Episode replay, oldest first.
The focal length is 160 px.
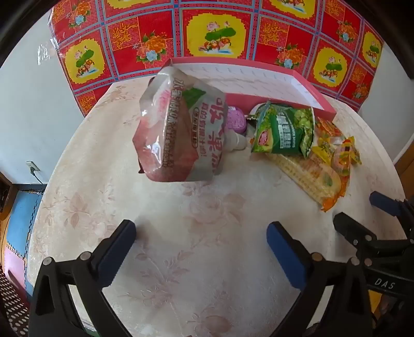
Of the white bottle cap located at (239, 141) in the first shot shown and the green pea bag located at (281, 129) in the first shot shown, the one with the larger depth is the white bottle cap.
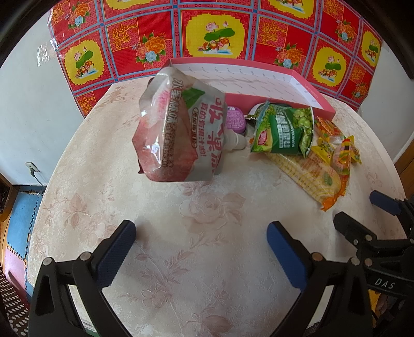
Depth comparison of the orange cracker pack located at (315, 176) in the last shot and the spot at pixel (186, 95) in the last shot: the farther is the orange cracker pack located at (315, 176) in the last shot.
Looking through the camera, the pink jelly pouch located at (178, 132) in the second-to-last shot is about 9.0cm away.
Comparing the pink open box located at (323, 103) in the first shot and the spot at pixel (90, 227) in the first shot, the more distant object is the pink open box located at (323, 103) in the first shot.
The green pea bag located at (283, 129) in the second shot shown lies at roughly 10.9cm from the camera.
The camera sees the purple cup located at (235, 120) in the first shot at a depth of 15.7cm.
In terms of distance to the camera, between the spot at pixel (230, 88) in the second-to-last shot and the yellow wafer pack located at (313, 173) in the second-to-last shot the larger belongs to the spot at pixel (230, 88) in the second-to-last shot.
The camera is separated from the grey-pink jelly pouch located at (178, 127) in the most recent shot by 8.9cm.
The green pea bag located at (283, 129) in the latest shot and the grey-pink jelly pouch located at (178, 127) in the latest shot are 8.2cm apart.
